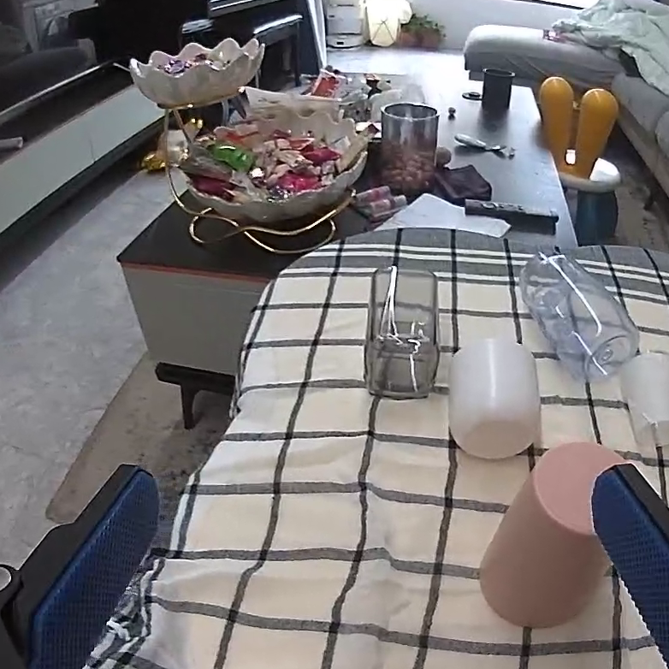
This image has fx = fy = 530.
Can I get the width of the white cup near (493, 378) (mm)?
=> 64 mm.
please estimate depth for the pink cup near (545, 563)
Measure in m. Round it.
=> 0.23 m.
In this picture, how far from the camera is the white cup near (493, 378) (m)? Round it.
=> 0.35 m.
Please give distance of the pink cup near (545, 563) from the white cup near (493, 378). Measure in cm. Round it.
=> 15 cm.
